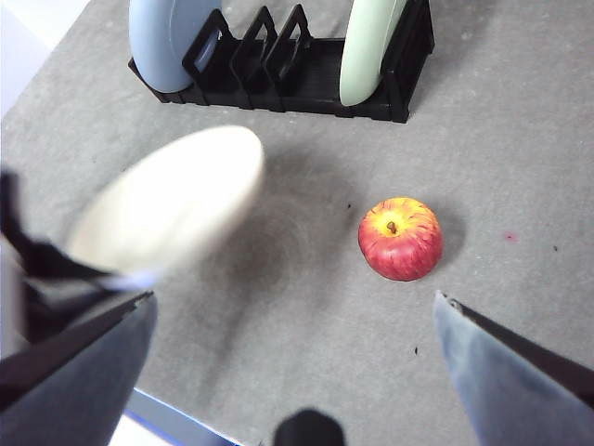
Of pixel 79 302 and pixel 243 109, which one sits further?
pixel 243 109

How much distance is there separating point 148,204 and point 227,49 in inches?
12.46

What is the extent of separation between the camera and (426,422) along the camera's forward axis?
13.37 inches

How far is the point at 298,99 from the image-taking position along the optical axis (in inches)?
20.75

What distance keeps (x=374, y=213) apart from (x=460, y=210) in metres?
0.10

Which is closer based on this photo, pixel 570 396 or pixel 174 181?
pixel 570 396

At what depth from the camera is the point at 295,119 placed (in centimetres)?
54.7

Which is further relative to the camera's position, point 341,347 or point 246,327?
point 246,327

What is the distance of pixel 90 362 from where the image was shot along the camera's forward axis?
0.09 m

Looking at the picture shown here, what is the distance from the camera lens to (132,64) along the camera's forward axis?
1.960ft

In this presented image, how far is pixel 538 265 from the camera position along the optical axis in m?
0.36

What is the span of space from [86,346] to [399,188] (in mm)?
388

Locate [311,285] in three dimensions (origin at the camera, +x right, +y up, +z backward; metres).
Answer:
(0.007, -0.066, -0.430)

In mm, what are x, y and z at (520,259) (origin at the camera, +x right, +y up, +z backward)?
(189, -33, -369)

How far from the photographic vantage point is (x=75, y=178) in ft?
2.16

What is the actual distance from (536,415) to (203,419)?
1.249 feet

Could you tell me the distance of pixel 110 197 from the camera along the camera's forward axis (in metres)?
0.45

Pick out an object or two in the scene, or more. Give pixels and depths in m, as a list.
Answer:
- table [306,308]: 0.421 m
- plate [172,209]: 0.418 m
